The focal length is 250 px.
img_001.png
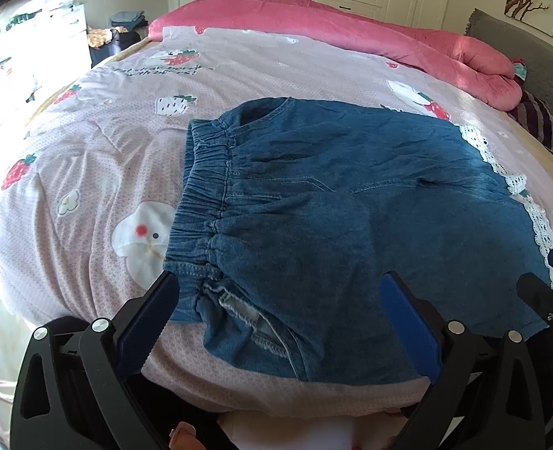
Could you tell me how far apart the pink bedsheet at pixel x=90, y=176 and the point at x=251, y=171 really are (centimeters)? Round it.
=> about 18 cm
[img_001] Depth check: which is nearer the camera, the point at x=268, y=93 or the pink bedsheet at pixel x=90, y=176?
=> the pink bedsheet at pixel x=90, y=176
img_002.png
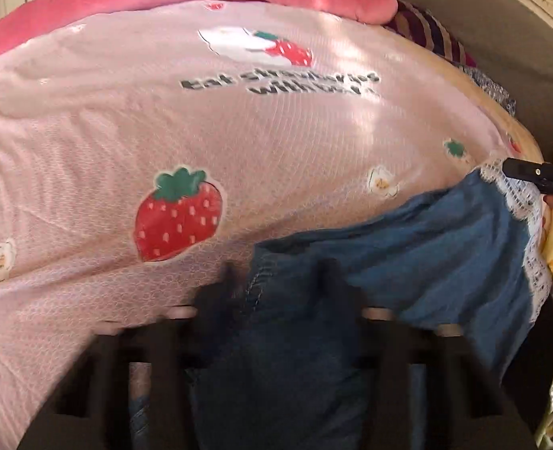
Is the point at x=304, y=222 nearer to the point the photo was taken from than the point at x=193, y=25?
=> yes
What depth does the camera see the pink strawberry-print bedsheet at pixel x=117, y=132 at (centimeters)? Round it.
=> about 14 cm
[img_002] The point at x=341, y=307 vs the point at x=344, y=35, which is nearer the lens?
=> the point at x=341, y=307
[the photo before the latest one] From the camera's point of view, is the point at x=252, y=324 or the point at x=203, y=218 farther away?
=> the point at x=203, y=218
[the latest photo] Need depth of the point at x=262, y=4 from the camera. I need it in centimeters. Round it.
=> about 36 cm
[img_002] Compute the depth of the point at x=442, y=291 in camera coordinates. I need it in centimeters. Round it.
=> about 11 cm
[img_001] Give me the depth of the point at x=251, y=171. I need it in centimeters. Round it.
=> about 22 cm
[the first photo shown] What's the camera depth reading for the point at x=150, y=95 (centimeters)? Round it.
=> about 33 cm
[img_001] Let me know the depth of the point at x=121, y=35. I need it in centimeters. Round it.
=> about 105 cm
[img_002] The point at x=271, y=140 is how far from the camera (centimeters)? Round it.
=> about 16 cm
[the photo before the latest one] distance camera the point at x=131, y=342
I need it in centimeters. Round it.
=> about 6 cm
